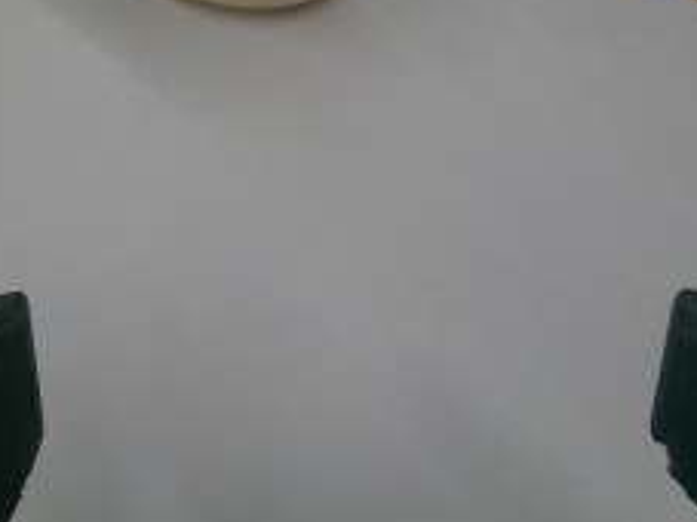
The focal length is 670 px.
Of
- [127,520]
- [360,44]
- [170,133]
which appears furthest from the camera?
[360,44]

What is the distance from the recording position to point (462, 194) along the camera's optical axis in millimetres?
226

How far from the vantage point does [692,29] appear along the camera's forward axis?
358 mm

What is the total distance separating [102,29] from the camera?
23.5 cm

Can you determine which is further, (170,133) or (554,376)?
(170,133)

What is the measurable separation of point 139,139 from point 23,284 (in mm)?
64

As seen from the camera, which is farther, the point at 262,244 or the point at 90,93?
the point at 90,93

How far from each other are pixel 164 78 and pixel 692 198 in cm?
19.6

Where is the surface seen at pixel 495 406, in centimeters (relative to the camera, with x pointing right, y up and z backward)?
(3.7, -3.7, -17.4)

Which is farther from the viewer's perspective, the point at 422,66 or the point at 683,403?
the point at 422,66

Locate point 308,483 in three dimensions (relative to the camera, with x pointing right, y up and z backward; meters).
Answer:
(-0.009, -0.049, -0.147)

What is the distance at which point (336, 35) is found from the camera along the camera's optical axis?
271 millimetres

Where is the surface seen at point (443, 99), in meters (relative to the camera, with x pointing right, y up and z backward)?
(0.036, 0.061, -0.260)

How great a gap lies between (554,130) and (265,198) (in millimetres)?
125

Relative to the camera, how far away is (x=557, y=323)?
19.9cm

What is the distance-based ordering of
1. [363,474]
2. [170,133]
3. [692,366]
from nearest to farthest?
[692,366] → [363,474] → [170,133]

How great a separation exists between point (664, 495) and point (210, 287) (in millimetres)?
125

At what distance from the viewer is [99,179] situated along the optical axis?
188mm

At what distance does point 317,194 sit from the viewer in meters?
0.21

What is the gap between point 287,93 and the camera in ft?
0.78

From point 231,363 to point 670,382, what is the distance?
3.92 inches

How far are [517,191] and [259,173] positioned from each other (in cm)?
8.9

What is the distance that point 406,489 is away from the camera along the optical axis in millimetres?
153
